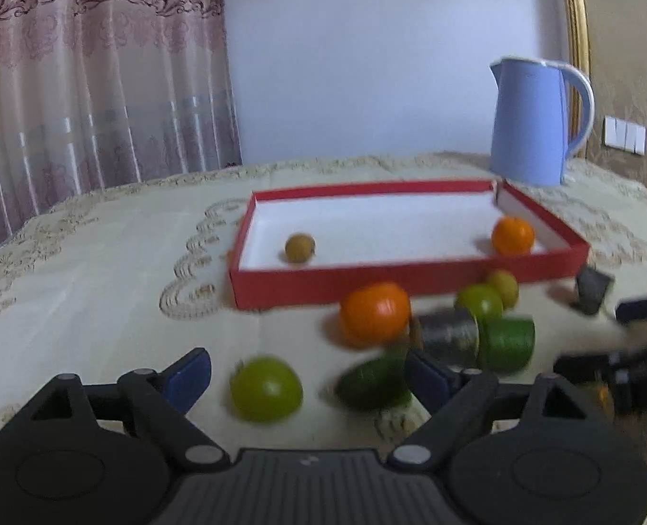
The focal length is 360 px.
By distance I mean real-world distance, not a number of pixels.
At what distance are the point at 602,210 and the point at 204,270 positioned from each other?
22.74 inches

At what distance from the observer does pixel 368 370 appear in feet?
0.550

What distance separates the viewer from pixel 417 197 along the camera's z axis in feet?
1.375

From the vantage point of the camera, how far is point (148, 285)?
0.977 ft

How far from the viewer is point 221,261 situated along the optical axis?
1.089ft

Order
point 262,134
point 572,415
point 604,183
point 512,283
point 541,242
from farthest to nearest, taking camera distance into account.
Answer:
1. point 262,134
2. point 604,183
3. point 541,242
4. point 512,283
5. point 572,415

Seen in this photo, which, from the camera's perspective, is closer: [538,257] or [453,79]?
[538,257]

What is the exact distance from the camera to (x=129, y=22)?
2.409ft

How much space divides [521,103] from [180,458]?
669 mm

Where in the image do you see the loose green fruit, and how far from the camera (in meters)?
(266, 390), 0.156 meters

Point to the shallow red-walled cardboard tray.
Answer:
(365, 279)

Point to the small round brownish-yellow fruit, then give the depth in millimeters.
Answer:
(300, 247), 304 millimeters

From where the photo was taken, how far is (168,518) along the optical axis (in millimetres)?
40

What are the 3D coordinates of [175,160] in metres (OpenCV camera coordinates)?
(-0.510, -0.357, 1.122)

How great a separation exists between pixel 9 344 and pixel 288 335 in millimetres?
251

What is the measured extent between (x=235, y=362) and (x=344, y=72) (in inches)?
46.27

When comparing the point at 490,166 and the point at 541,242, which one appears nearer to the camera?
the point at 541,242

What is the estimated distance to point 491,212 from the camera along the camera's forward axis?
41.0 centimetres

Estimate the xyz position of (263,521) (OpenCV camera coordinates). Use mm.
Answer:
(-9, 39, 43)

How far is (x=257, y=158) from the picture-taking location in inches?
54.07
